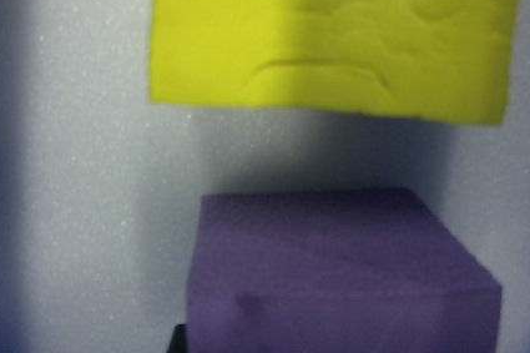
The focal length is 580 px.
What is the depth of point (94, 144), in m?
0.155
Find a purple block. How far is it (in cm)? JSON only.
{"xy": [341, 306], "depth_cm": 10.7}
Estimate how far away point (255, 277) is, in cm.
11.2
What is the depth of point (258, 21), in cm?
9.1
